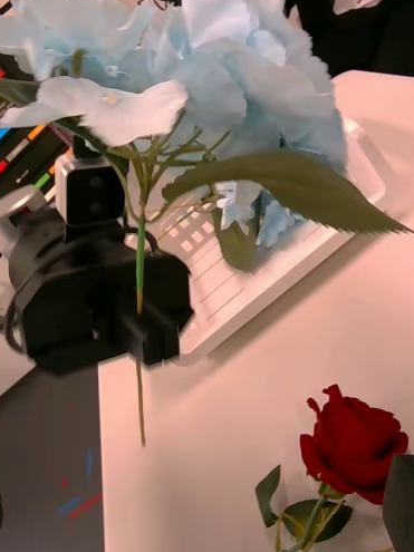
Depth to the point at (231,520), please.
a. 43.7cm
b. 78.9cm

a

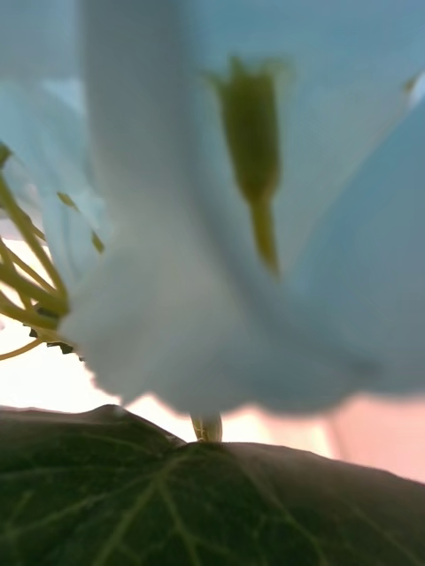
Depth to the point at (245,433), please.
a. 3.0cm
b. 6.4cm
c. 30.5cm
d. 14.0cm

c

